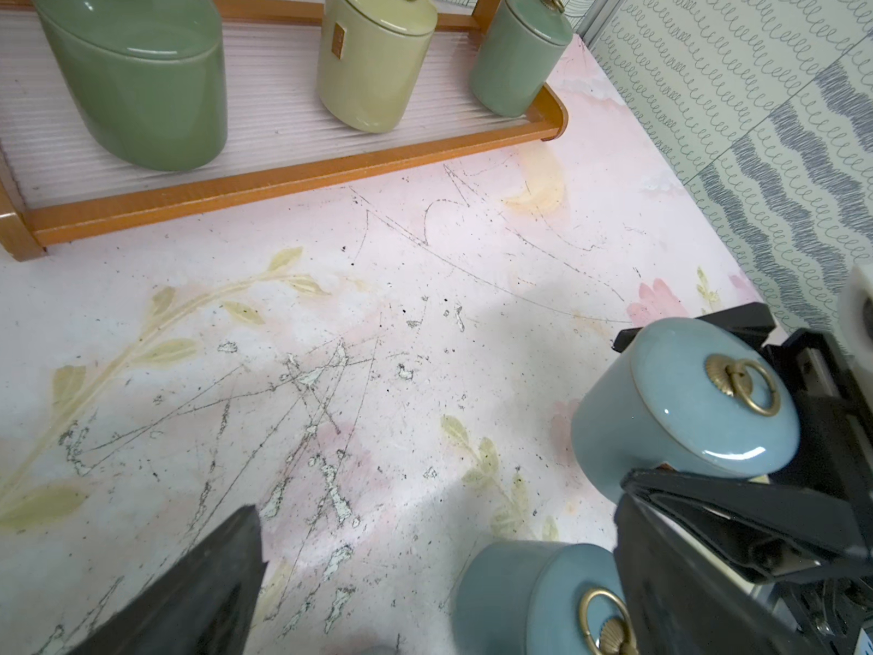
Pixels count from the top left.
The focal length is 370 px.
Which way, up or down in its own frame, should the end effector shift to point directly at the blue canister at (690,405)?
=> The gripper should go down.
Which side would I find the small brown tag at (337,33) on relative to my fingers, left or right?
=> Left!
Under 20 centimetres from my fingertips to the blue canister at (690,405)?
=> Yes
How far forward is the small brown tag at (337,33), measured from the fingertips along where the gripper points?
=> 254 millimetres ahead.
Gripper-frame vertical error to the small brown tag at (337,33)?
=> It's 139 millimetres up in the gripper's frame.
